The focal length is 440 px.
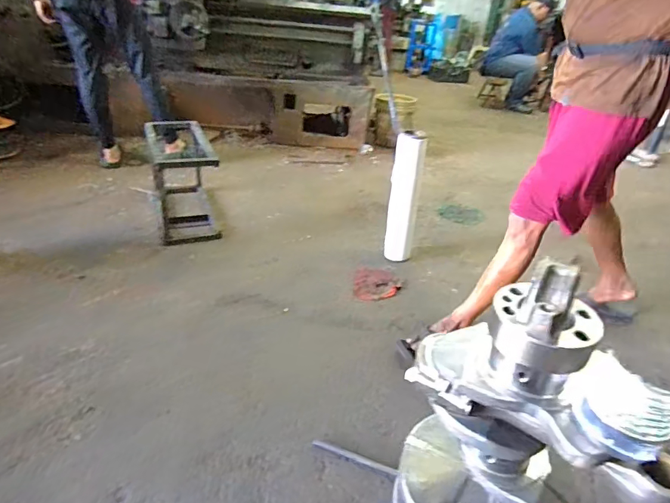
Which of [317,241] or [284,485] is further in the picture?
[317,241]

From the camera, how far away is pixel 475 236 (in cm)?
202.1

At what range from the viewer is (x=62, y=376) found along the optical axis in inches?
45.86

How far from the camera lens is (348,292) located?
1.615 m

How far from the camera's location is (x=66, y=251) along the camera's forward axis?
1729mm

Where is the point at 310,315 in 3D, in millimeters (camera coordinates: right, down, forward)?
(-82, 216, 1506)

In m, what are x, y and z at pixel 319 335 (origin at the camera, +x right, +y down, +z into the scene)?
(-0.049, 0.267, 1.411)

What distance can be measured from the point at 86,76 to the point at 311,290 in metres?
1.707

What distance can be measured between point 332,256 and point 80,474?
1.112 m

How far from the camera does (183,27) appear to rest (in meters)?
2.554

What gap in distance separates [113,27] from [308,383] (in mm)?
2076

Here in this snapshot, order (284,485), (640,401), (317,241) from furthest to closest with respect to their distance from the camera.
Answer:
(317,241) > (284,485) > (640,401)

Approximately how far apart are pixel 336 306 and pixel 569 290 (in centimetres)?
126.2

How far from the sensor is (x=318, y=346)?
136.4 cm

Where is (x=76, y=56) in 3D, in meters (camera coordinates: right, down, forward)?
(-1.280, -0.962, 2.204)

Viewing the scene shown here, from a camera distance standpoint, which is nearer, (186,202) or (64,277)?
(64,277)

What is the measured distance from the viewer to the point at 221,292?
1.575m

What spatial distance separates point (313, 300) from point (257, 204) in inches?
30.00

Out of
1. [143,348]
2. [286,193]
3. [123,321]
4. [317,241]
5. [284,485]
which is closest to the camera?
[284,485]

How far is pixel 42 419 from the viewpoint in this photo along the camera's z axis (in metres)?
1.063

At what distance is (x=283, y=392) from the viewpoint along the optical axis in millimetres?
1188

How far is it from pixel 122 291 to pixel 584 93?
5.053 ft

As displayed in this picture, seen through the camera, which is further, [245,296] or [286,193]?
[286,193]
